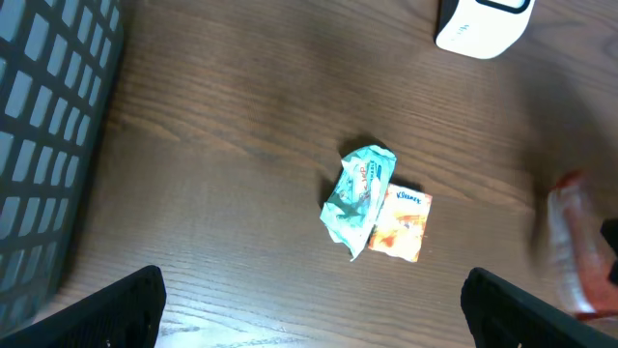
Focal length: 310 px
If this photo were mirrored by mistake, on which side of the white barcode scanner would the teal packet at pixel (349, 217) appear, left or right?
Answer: right
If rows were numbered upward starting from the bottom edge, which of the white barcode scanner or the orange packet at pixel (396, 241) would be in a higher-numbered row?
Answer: the white barcode scanner
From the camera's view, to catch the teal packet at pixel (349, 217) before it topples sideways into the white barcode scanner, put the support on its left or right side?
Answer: right
